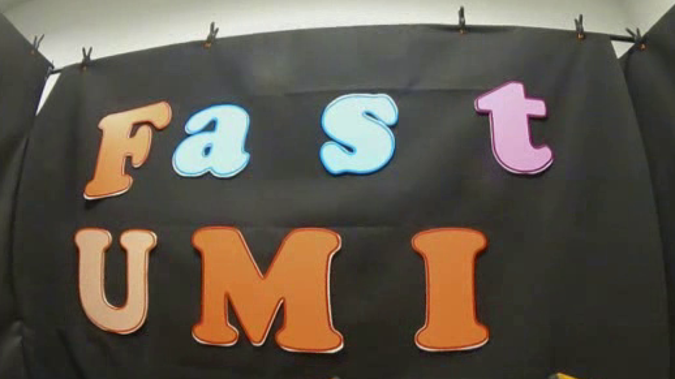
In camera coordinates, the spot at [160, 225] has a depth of 97.1 centimeters.
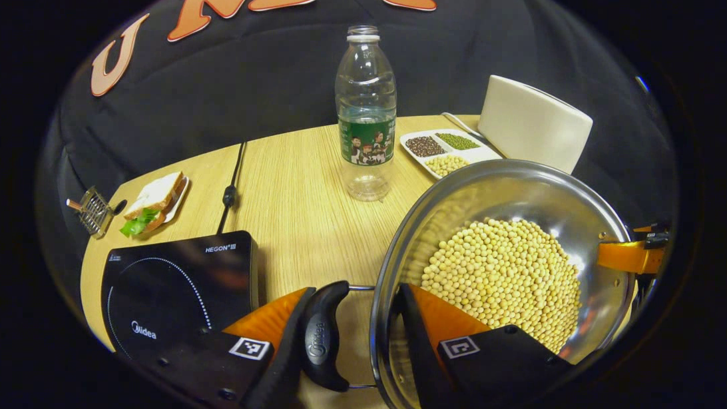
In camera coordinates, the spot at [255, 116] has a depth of 37.2 centimeters.
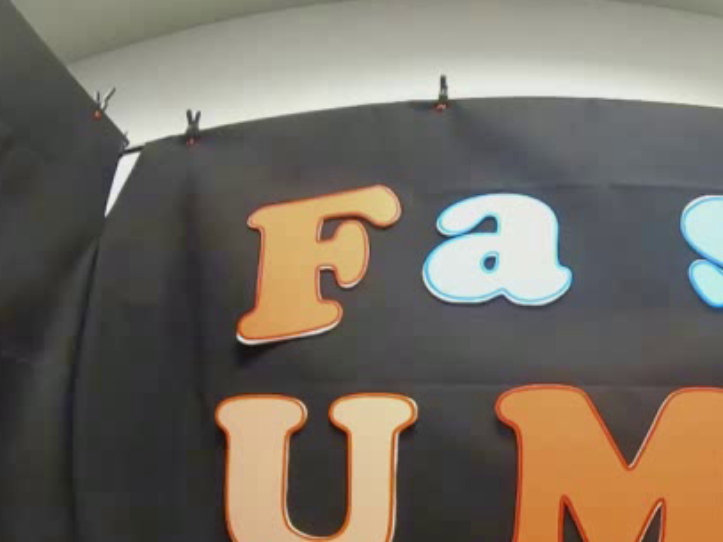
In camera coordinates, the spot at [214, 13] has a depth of 240.2 centimeters.
